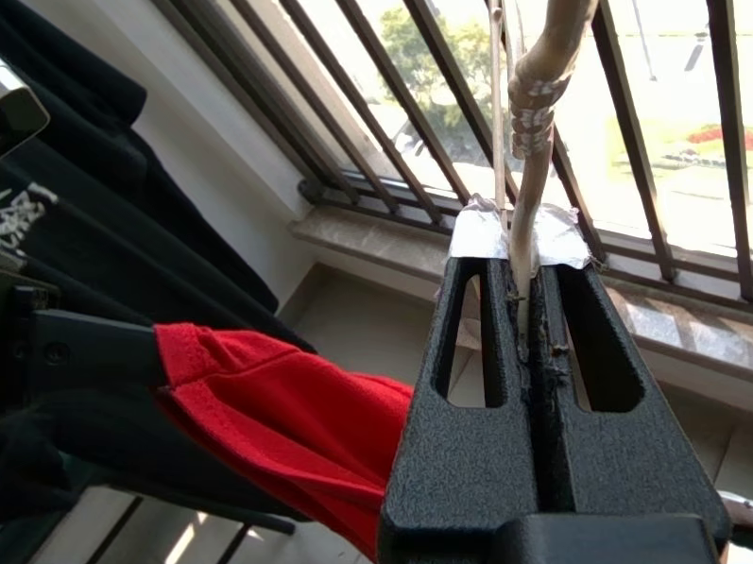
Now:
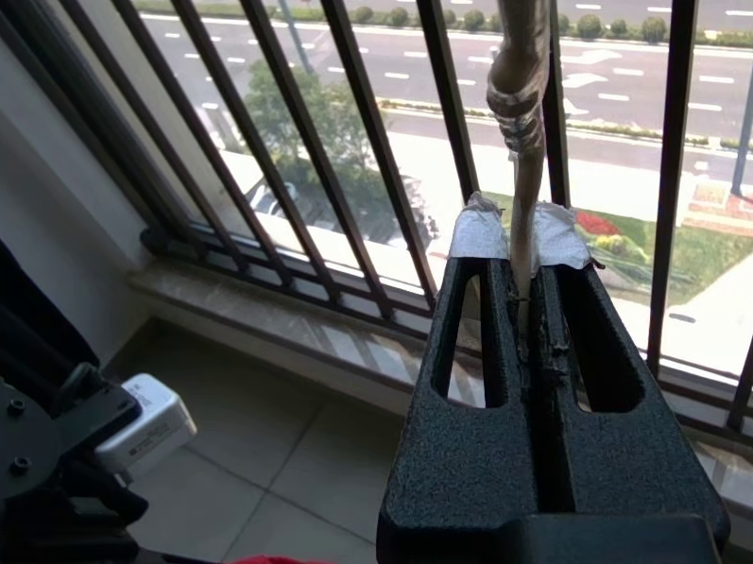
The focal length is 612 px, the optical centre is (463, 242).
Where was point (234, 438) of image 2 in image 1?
[402, 372]
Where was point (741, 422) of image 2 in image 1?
out of view
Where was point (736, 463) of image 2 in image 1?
out of view
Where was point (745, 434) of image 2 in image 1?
out of view
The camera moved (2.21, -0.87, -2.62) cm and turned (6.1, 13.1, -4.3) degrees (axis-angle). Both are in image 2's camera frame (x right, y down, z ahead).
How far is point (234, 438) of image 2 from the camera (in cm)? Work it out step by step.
Same point in image 1: (402, 372)
Lens distortion: small
Without the rotation = (402, 372) rotated by (-6.1, -13.1, 4.3) degrees = (237, 440)
Parallax in x = 237 - 234 = 3 px, too small to triangulate
Depth ~ 150.1 cm
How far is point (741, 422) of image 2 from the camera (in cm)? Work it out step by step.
Same point in image 1: out of view, so can't triangulate
Depth ~ 90.9 cm
